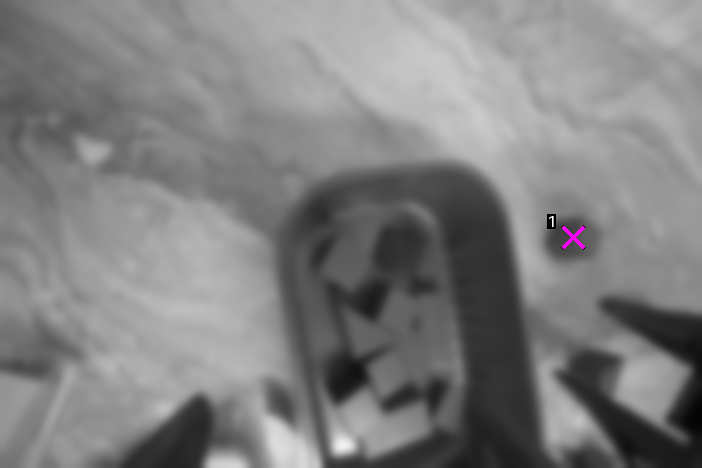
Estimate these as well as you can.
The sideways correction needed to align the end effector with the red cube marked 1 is 22.5 centimetres to the right.
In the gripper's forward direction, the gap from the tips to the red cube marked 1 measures 17.4 centimetres.
